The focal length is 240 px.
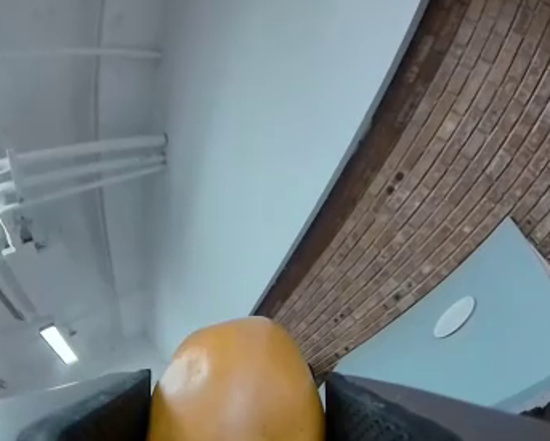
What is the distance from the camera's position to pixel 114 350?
3.431m

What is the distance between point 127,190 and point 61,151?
0.945 metres

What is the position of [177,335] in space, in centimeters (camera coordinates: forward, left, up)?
(287.8, 131.0, -157.1)

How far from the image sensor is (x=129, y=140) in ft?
5.257

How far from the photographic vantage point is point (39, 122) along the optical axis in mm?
1312

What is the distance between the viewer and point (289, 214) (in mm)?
1306

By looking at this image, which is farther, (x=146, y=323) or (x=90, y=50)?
(x=146, y=323)

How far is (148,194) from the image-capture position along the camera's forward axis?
2300 millimetres

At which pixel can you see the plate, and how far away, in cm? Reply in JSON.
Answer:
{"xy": [456, 318], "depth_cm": 61.5}

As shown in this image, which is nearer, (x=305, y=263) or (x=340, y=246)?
(x=340, y=246)

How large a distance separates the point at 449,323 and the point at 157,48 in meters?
2.393

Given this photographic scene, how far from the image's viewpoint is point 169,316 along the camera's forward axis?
2863 mm

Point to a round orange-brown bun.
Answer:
(233, 430)

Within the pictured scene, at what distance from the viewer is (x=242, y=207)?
1510 mm

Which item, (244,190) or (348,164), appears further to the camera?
(244,190)

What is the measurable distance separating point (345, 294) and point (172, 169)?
1618mm

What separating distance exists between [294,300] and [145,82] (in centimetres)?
206.5

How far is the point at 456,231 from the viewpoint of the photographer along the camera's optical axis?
0.943 meters

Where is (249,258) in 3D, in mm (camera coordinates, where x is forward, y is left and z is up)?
(1590, 168, -255)
